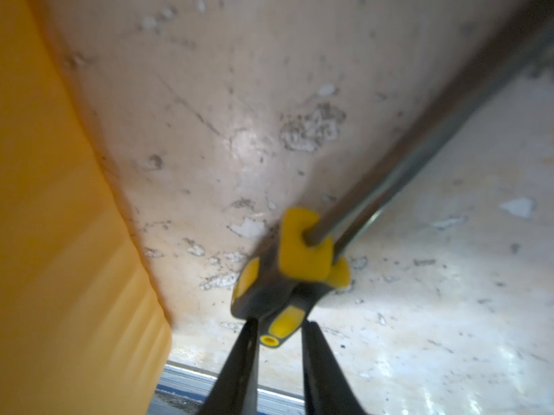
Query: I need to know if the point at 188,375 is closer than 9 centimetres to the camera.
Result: no
